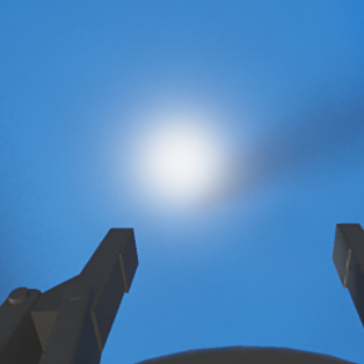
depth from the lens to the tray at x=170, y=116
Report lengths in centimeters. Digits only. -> 15.1
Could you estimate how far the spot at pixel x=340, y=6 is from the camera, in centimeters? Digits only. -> 14.6
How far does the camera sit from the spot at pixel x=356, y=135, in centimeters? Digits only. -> 15.1
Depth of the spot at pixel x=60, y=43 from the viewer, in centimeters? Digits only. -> 14.9
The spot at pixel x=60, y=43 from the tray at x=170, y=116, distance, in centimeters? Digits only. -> 5.2
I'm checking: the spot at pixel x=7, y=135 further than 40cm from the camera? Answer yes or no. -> no
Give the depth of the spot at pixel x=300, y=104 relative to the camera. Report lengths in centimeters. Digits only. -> 15.0
